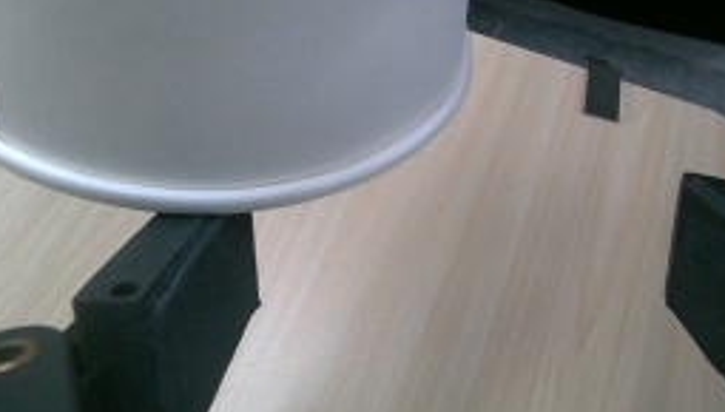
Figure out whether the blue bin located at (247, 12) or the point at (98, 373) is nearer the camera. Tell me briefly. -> I can't tell, because I don't see any blue bin.
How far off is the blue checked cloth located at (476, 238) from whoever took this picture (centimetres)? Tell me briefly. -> I can't answer that: there isn't a blue checked cloth in the photo.
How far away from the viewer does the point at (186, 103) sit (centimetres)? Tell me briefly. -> Estimated at 7.7 centimetres.
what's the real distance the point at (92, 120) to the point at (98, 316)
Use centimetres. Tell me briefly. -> Straight line: 2.5 centimetres.
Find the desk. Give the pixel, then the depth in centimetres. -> (484, 302), 27.8 centimetres
